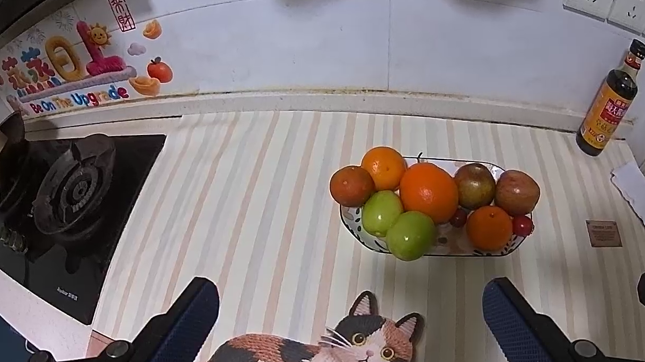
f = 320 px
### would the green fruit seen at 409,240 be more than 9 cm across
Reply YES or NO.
NO

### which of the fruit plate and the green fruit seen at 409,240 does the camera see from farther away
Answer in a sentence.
Measured from the camera, the farther of the fruit plate and the green fruit seen at 409,240 is the fruit plate.

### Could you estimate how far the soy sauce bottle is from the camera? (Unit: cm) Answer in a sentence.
The z-distance from the camera to the soy sauce bottle is 37.6 cm.

